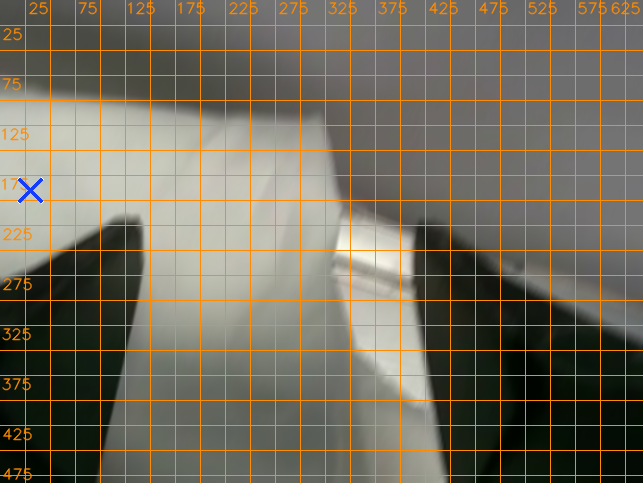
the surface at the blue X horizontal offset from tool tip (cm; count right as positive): -6.8
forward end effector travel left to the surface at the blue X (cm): 2.4
